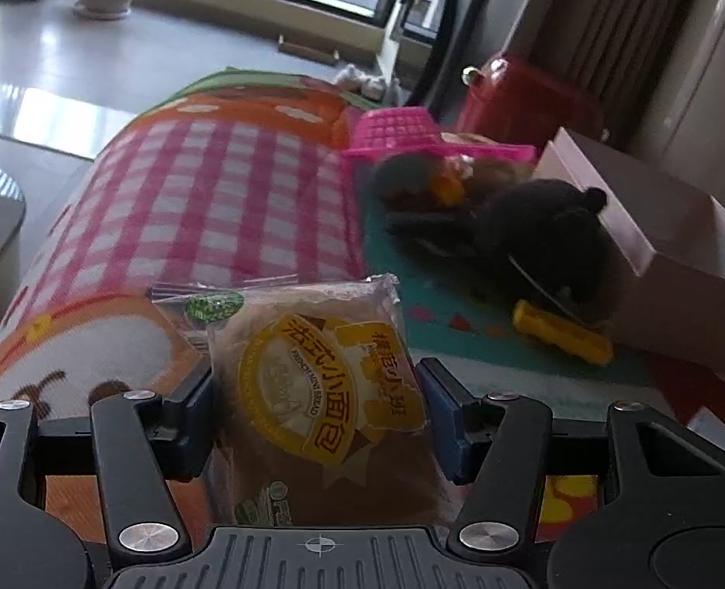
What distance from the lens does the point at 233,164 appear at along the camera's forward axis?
35.1cm

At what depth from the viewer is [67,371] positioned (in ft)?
0.665

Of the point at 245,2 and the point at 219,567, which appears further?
the point at 245,2

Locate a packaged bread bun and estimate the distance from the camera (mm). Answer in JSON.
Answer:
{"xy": [316, 401], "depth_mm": 123}

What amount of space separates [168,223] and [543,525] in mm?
227

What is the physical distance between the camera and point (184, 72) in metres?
1.886

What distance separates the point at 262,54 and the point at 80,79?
2.934 ft

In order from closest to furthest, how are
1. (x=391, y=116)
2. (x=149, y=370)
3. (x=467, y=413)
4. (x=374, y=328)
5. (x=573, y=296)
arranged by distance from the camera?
(x=467, y=413)
(x=374, y=328)
(x=149, y=370)
(x=573, y=296)
(x=391, y=116)

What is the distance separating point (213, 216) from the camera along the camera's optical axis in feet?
0.980

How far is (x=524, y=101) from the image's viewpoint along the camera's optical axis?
908mm

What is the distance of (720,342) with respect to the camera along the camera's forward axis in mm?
353

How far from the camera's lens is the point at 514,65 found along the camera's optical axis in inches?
36.06

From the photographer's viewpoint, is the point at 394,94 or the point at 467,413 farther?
the point at 394,94

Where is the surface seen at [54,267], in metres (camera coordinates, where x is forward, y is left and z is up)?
(0.282, 0.165, 0.011)

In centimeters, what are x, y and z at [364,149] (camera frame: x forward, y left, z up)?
(38.5, -0.2, 9.8)

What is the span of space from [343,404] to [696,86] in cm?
106.6

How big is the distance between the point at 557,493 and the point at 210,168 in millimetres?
262

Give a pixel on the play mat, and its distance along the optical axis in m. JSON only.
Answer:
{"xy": [201, 200], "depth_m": 0.308}

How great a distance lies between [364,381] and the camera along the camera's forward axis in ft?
0.415
